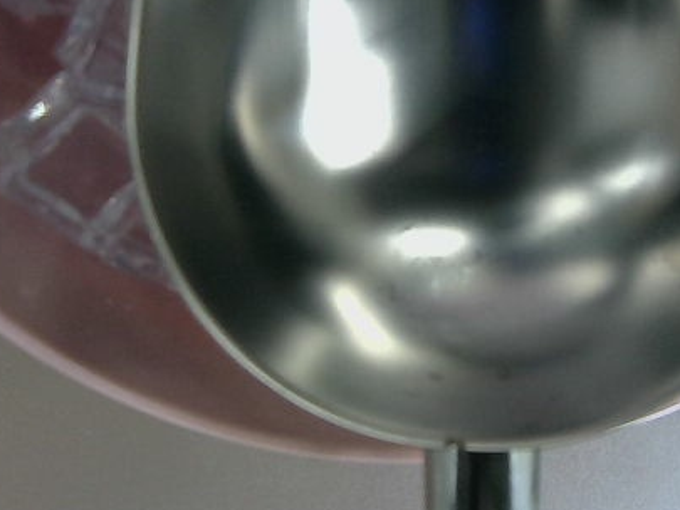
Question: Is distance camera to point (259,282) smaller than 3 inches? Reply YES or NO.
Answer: NO

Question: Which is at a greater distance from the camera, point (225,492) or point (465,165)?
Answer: Point (225,492)

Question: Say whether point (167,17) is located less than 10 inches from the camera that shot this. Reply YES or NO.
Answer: YES

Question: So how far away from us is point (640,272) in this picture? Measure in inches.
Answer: 5.9 inches

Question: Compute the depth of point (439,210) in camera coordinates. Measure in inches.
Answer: 6.2 inches

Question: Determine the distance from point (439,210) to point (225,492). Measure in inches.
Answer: 6.7 inches

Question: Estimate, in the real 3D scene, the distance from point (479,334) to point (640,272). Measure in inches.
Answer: 1.4 inches

